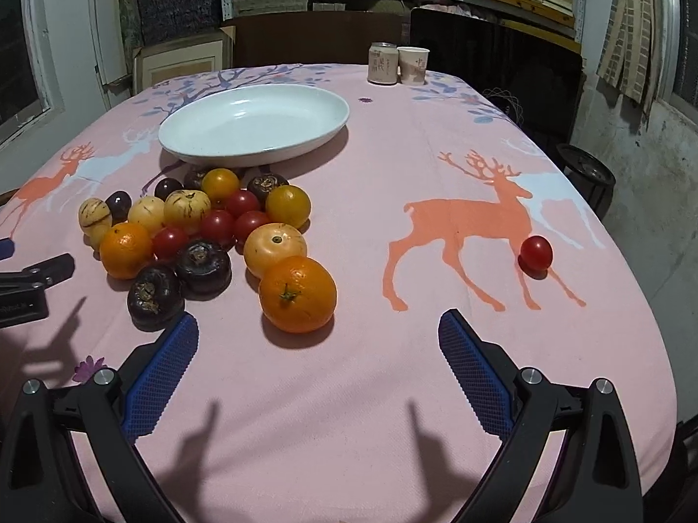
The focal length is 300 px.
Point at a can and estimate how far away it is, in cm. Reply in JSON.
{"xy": [384, 55], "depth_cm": 54.3}
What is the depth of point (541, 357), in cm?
14.9
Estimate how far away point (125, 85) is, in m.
1.373
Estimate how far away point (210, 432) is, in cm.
12.8
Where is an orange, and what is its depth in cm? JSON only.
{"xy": [126, 247], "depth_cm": 19.1}
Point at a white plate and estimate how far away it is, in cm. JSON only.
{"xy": [248, 126], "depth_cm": 40.3}
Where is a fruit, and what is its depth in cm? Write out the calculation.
Position in the image: (297, 291)
Edge pixels: (277, 262), (318, 328)
Size in pixels = sqrt((318 - 277)**2 + (328 - 262)**2) = 78 px
Real size ~ 4.4 cm
Depth = focal length * real size / size in pixels = 300 * 4.4 / 78 = 16.9 cm
